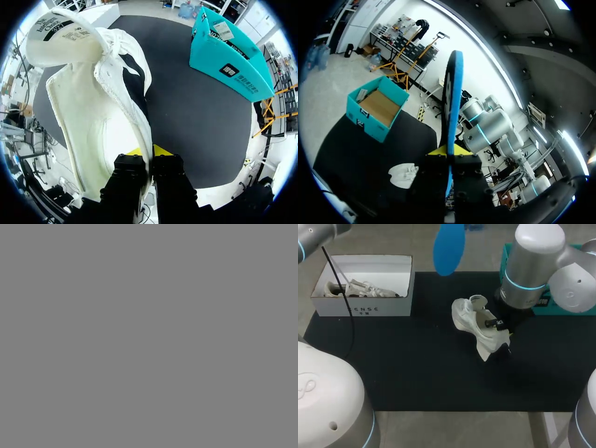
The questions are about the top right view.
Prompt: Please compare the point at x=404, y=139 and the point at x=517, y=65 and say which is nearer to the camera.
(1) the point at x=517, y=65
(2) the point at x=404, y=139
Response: (2) the point at x=404, y=139

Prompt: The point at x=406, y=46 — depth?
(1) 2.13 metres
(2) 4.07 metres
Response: (1) 2.13 metres

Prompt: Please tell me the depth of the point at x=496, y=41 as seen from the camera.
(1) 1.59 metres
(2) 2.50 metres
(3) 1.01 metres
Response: (2) 2.50 metres

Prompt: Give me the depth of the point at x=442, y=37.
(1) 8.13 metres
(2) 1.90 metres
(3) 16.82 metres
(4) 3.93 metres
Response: (2) 1.90 metres

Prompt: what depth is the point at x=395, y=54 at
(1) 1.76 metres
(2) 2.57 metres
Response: (2) 2.57 metres

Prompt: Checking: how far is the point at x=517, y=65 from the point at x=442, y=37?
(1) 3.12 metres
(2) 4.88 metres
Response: (1) 3.12 metres

